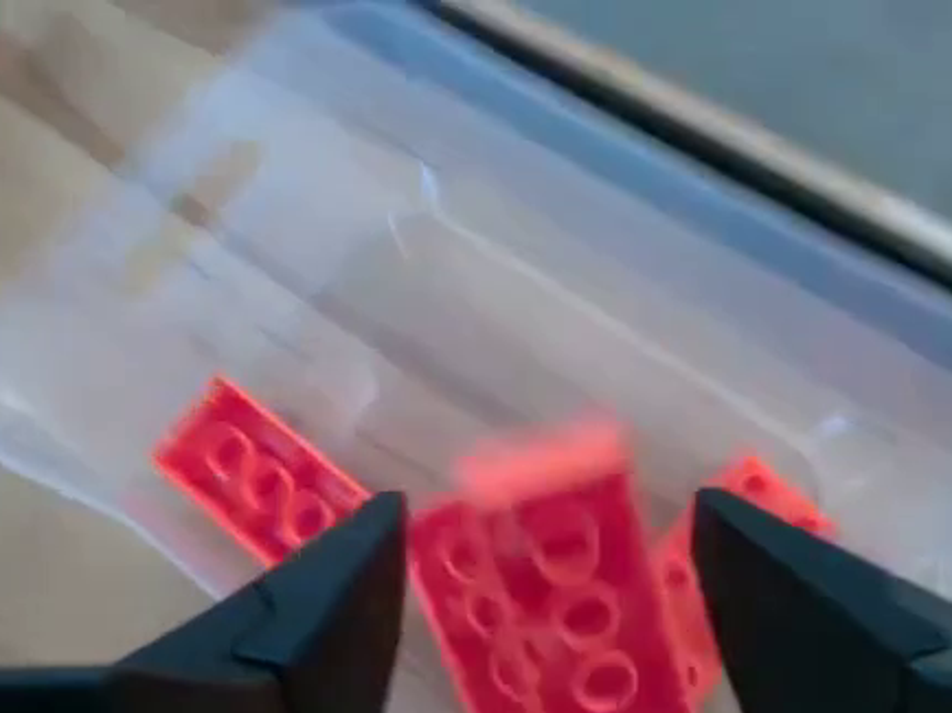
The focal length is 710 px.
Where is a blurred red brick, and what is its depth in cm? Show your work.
Pixel: (547, 575)
Edges: (519, 615), (650, 571)
Apparent span = sqrt((650 - 519)**2 + (615 - 571)**2) = 138 px
Actual span ~ 2.9 cm
Depth = focal length * actual span / apparent span = 710 * 2.9 / 138 = 14.9 cm
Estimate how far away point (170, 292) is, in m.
0.254
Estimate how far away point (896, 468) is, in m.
0.213
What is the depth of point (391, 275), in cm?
24.7
